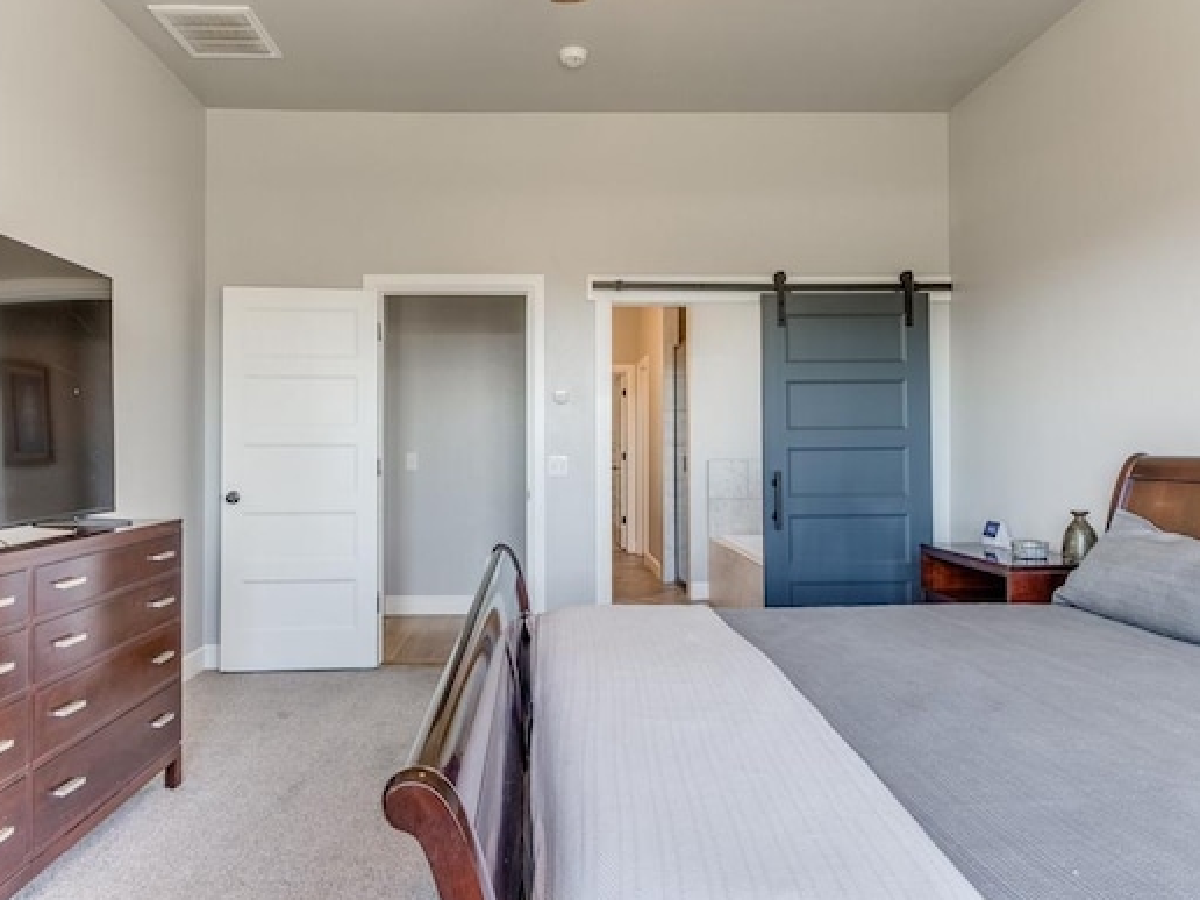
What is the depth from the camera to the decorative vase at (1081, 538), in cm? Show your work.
Edges: (1086, 510), (1069, 566)
Real size parallel to the image plane ≈ 23.0 cm
Size in the image = √((1086 − 1069)² + (566 − 510)²) = 59 px
Focal length ≈ 760 px
Distance from the camera = focal length × real size / size in the image = 760 × 23.0 / 59 = 296.3 cm
